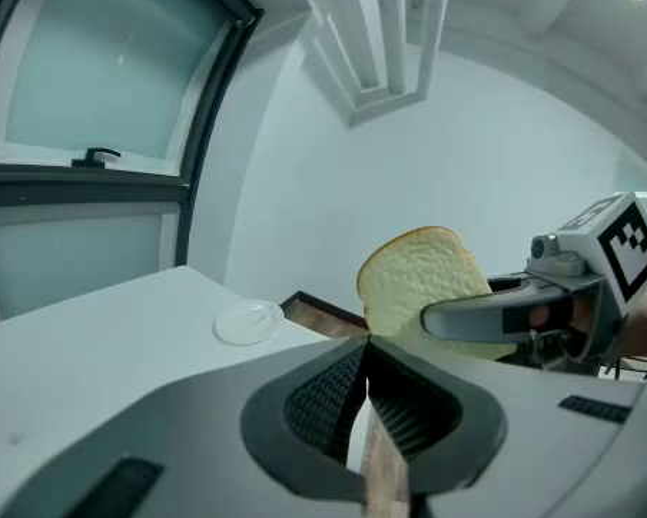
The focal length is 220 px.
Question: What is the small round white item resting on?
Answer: It is resting on the white table.

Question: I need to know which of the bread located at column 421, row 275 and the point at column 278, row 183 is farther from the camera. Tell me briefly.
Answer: Farther: the point at column 278, row 183

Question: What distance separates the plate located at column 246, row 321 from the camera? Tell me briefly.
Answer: Somewhere near 48.9 centimetres.

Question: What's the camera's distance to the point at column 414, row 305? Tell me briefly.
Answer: About 16.0 centimetres.

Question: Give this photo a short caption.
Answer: Gripper holding a bread slice

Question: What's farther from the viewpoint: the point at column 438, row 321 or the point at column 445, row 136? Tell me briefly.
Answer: The point at column 445, row 136.

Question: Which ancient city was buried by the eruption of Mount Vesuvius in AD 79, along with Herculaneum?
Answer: Pompeii was buried by that eruption.

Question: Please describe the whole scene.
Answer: A hand-held gripper on the right, with a black and white marker on it, holds a slice of bread. A white table with a round white dish stands on the left, near a dark-framed frosted window. Another gripper's dark jaws fill the bottom of the view, and the walls are pale.

